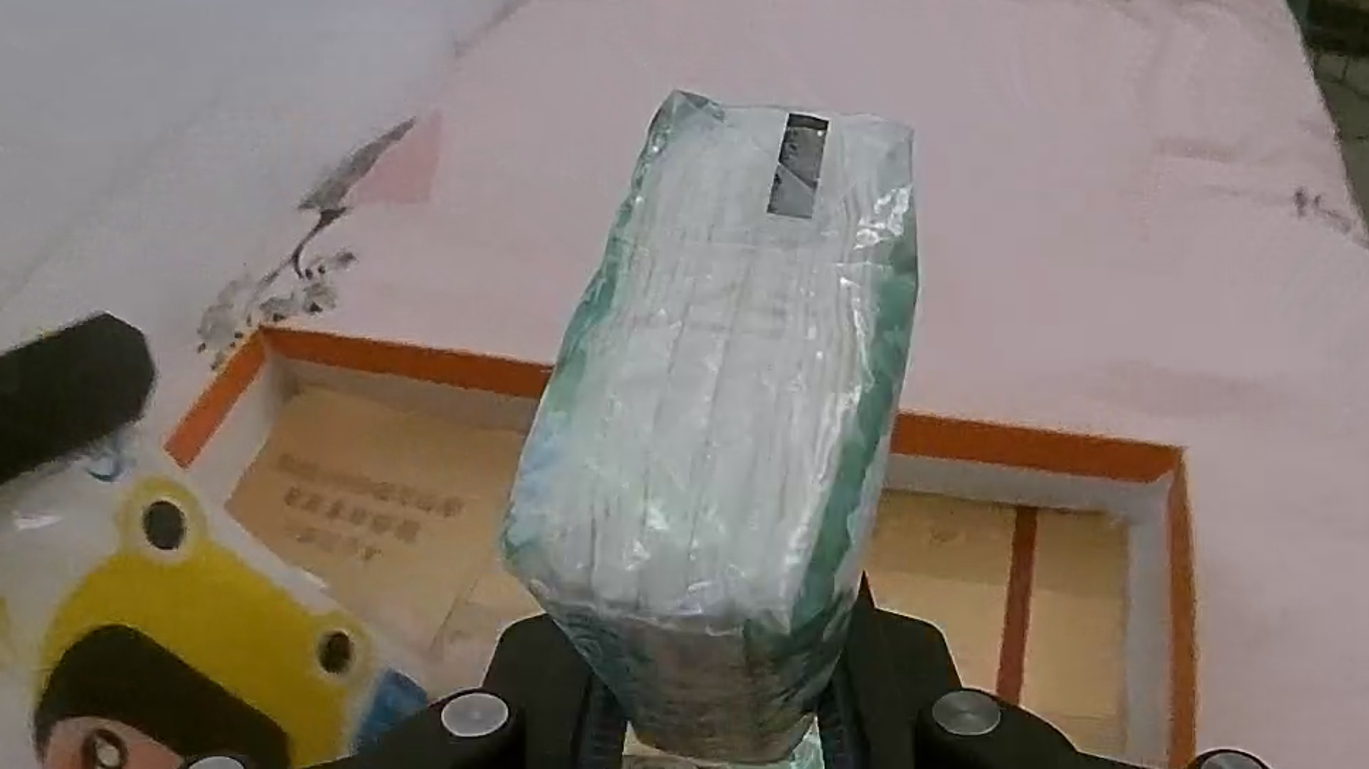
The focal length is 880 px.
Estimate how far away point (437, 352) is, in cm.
26.1
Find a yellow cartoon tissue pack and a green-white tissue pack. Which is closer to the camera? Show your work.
Yellow cartoon tissue pack: pixel (95, 632), depth ≈ 10.6 cm
Green-white tissue pack: pixel (700, 472), depth ≈ 6.2 cm
Comparison: 6.2 < 10.6
Closer to the camera: green-white tissue pack
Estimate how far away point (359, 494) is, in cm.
25.9
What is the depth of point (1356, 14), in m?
1.273
